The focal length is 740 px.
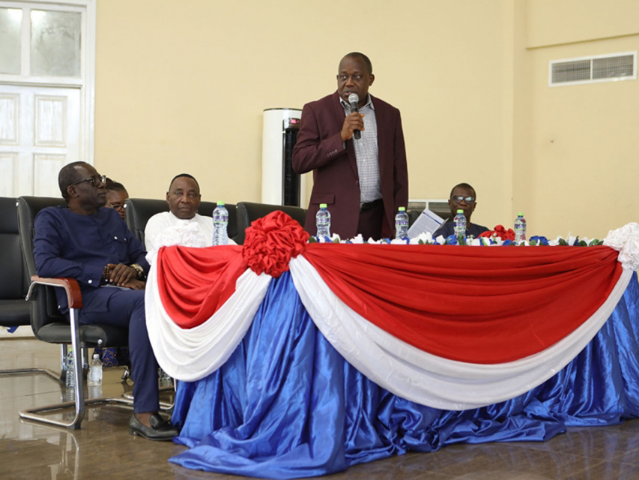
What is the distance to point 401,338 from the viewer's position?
240 centimetres

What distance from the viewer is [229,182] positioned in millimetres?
6375

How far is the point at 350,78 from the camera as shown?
2.99 m

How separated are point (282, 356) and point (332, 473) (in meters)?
0.38

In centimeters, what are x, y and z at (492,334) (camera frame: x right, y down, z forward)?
(63, 34, 270)

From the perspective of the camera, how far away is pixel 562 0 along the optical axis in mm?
6442

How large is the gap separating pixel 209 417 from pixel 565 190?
189 inches

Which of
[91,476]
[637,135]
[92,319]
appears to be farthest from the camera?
[637,135]

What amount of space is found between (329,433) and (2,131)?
483cm

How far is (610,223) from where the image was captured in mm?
6279

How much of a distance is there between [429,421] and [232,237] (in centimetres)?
193

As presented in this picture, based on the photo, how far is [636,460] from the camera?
97.3 inches

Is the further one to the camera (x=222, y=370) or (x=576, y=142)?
(x=576, y=142)

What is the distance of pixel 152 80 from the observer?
6.21 m

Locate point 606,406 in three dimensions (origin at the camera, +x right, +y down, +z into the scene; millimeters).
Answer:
(1174, 682, 3014)

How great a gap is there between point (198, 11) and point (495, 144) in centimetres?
282

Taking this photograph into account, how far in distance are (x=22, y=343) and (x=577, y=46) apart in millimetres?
5211

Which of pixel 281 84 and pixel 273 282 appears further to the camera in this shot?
pixel 281 84

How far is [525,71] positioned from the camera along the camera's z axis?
6662 millimetres

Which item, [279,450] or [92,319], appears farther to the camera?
[92,319]

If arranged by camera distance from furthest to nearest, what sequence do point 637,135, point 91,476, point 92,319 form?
point 637,135 > point 92,319 > point 91,476

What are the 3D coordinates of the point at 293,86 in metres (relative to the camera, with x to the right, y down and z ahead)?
(-0.23, -1.35, 6.54)

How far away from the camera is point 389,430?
251 cm
